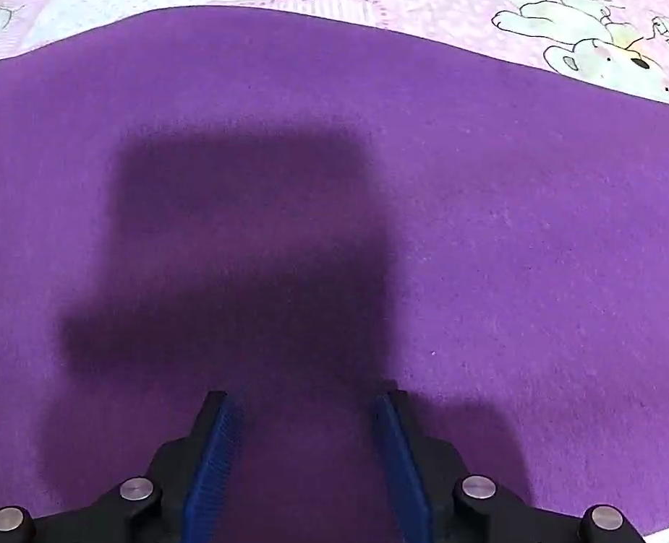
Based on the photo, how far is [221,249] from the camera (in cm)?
13.7

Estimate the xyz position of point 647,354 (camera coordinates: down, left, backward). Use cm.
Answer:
(2.6, -10.4, -11.8)

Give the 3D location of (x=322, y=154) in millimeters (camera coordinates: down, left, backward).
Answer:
(-40, 4, -147)

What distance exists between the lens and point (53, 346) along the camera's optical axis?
12.9 centimetres

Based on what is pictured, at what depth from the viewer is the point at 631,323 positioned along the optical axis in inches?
4.79

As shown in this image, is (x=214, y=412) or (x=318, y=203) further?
(x=318, y=203)

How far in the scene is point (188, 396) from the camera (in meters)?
0.12

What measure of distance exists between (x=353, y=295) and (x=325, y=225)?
24 millimetres

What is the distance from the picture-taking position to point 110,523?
62 millimetres

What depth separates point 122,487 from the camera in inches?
2.80

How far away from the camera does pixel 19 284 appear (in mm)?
138

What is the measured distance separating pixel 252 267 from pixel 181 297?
2.4cm

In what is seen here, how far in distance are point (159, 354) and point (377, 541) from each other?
86 mm

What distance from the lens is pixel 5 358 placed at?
0.13m

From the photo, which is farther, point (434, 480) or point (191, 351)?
point (191, 351)

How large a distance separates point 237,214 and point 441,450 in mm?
95

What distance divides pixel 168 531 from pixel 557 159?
16.1cm

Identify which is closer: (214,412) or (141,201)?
(214,412)

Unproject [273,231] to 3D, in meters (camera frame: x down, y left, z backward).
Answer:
(-0.013, 0.019, -0.138)

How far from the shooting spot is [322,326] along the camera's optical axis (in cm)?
12.9

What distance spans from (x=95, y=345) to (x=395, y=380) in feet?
0.32
